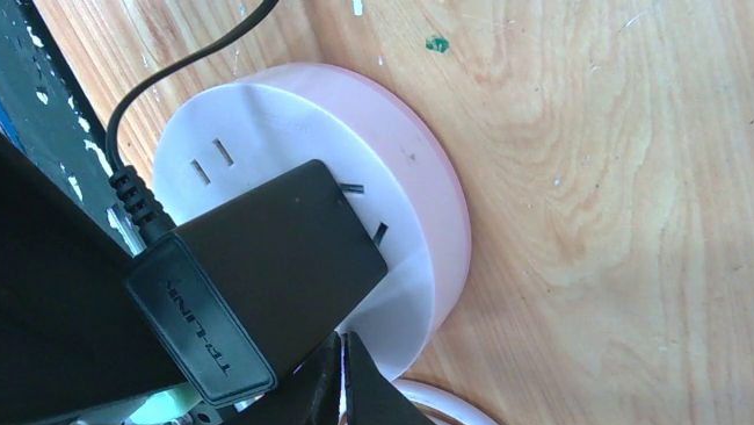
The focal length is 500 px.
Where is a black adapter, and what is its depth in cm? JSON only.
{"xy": [248, 281], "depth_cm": 9.7}
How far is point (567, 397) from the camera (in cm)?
15.5
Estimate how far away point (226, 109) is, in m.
0.131
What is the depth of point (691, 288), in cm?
12.0
